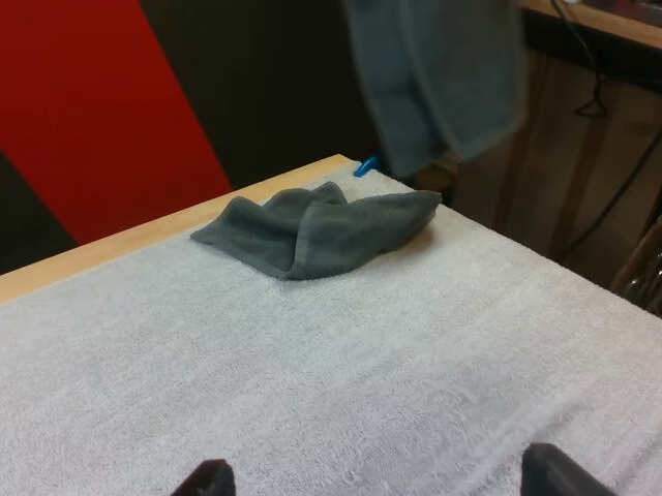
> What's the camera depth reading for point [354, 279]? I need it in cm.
66.7
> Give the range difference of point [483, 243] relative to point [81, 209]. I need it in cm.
-38.7
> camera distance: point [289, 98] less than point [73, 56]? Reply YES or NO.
NO
